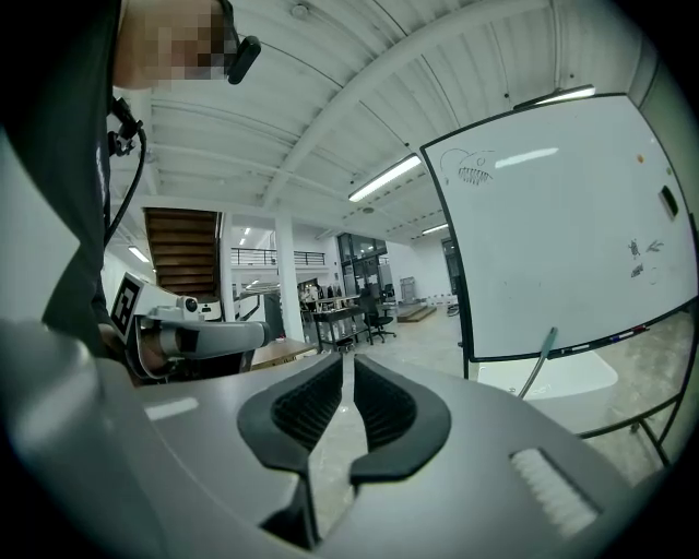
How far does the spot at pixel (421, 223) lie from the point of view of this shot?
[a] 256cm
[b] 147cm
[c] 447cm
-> [c]
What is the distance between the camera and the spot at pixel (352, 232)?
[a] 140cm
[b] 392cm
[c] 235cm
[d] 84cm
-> [b]
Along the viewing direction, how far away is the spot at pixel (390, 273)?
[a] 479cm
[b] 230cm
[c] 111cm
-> [a]
